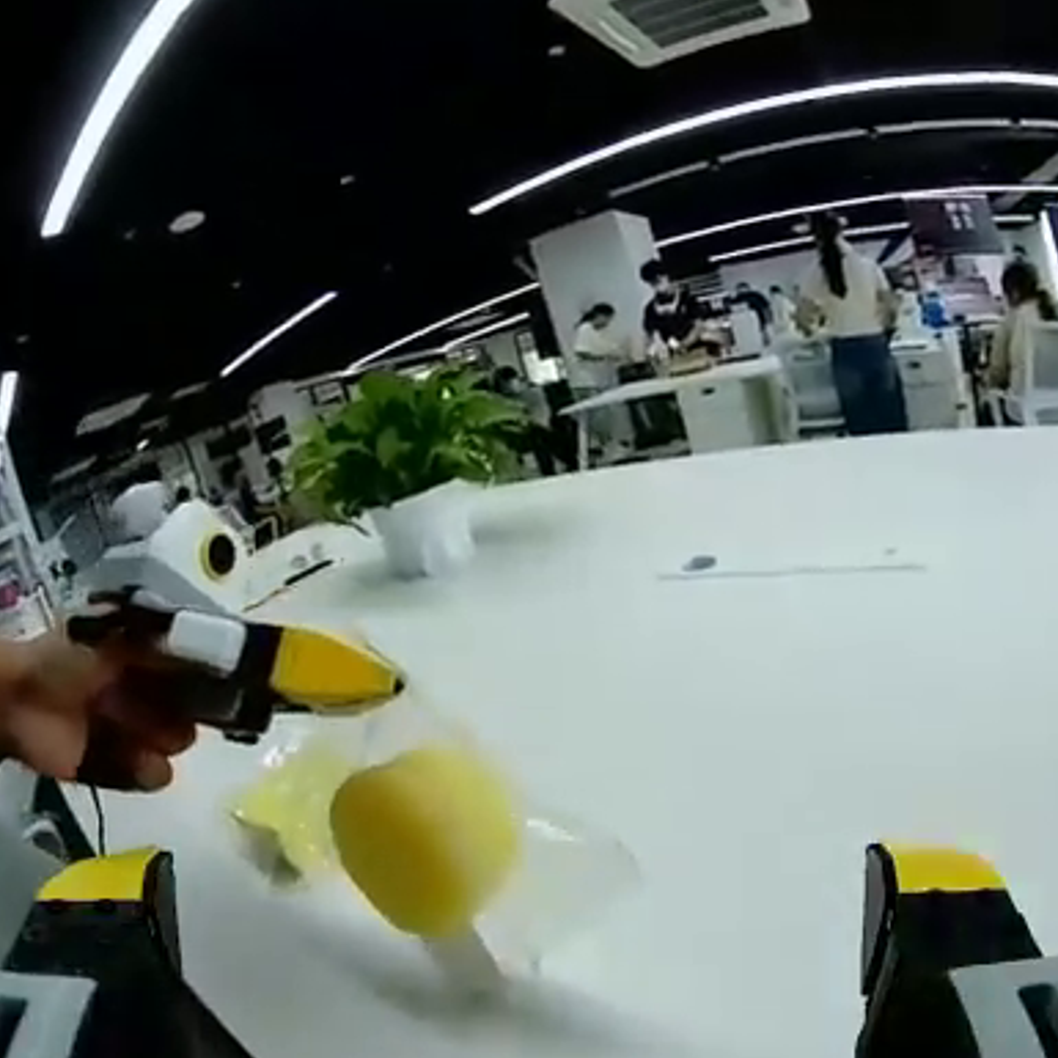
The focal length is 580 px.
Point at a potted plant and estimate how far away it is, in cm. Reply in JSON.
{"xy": [386, 460], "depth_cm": 77.3}
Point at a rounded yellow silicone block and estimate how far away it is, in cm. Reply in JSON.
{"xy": [427, 839], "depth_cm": 18.5}
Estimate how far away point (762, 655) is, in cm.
42.3
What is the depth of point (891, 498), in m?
0.621
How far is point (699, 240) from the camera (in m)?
5.482
